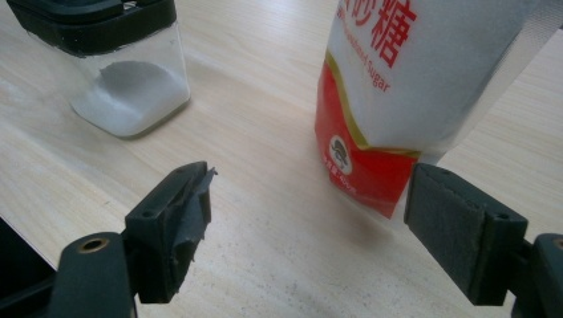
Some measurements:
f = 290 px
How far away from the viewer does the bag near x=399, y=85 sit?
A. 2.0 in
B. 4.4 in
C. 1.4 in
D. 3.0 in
B
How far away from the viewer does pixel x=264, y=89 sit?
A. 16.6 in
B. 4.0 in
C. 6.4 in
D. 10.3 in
D
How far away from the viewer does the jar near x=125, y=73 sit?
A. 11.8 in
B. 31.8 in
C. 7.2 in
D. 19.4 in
C
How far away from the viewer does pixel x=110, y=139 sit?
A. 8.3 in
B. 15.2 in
A
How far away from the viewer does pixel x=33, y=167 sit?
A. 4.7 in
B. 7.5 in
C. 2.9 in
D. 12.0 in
B
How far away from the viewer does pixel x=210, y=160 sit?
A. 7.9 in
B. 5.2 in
A
